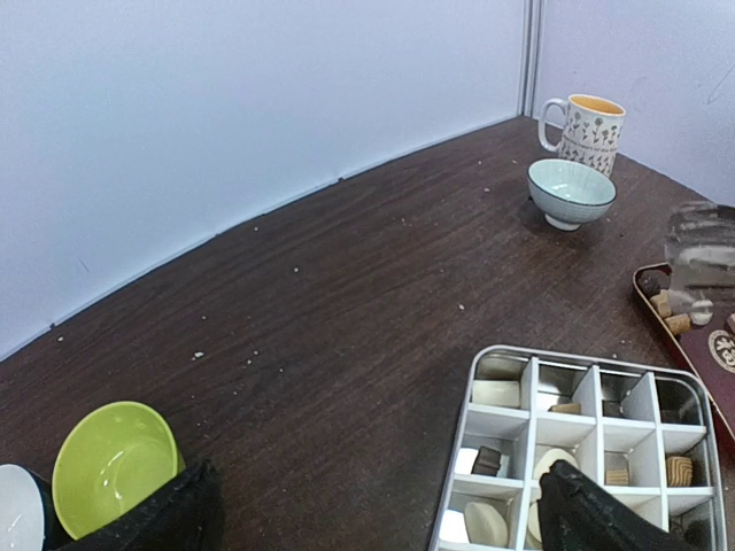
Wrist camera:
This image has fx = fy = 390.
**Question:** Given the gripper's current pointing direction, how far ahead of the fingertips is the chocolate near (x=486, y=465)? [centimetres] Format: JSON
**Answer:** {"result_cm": 9.3}

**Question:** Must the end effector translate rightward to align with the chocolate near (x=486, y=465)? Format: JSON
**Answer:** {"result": true}

